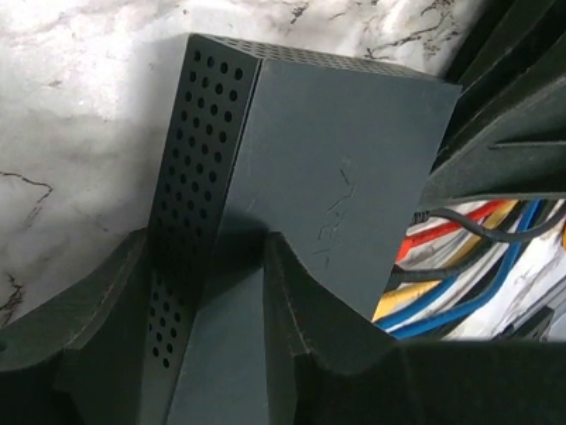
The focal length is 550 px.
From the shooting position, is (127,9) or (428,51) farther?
(428,51)

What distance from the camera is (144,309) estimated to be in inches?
4.91

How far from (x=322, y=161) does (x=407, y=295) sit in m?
0.14

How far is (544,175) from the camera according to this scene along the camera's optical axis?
0.22m

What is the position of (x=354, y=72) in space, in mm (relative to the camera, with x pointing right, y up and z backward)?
(19, 37, -148)

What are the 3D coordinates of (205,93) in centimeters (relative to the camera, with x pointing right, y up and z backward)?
(-1.9, 2.9, -13.1)

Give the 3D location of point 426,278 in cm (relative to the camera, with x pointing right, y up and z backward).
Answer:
(6.8, -3.1, -27.4)

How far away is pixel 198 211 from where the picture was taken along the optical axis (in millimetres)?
138

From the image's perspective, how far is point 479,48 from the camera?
0.762ft

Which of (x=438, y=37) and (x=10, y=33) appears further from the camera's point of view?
(x=438, y=37)

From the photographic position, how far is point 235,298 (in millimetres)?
153

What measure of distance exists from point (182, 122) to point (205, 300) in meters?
0.05

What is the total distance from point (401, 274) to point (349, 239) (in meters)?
0.08

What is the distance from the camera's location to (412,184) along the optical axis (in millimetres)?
199

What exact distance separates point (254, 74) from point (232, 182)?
26mm

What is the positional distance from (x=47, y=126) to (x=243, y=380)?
0.10 meters

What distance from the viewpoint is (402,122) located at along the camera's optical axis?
0.576 feet

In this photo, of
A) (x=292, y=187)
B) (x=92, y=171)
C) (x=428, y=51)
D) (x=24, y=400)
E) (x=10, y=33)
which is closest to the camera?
(x=24, y=400)

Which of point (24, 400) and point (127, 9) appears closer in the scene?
point (24, 400)

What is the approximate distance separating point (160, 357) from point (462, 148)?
0.414 feet

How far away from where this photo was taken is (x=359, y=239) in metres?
0.19

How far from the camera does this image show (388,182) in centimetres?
18.7

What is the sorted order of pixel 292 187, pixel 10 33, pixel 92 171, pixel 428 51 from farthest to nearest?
1. pixel 428 51
2. pixel 292 187
3. pixel 92 171
4. pixel 10 33
